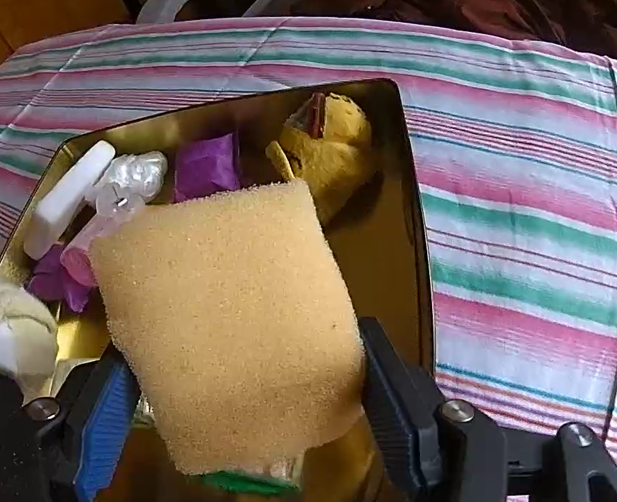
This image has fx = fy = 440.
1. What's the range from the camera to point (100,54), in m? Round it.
0.51 meters
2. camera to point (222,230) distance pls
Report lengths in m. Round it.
0.10 meters
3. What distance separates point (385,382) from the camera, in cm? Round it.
9 centimeters
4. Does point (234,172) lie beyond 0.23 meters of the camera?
yes
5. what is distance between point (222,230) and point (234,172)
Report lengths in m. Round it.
0.20 meters
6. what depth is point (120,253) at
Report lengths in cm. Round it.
9 centimeters
